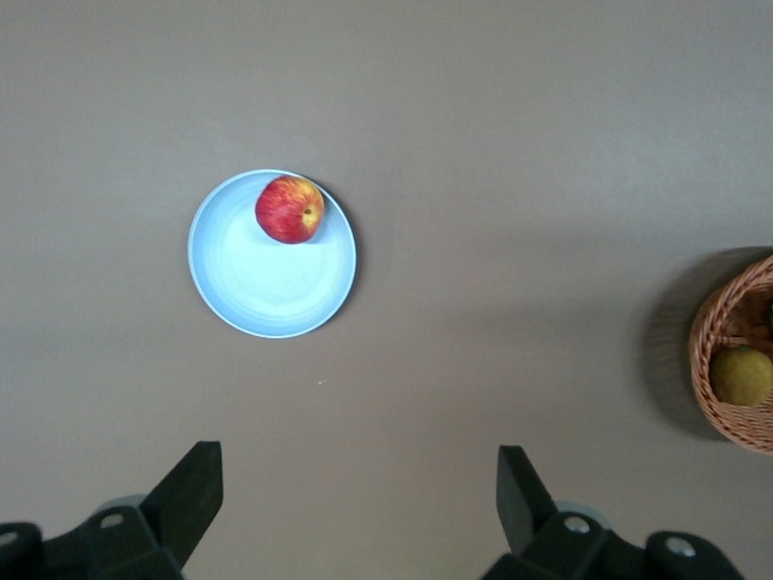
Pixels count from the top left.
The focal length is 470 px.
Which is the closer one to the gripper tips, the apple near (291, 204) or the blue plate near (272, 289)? the apple
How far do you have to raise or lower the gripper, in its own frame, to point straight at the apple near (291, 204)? 12.8 cm up
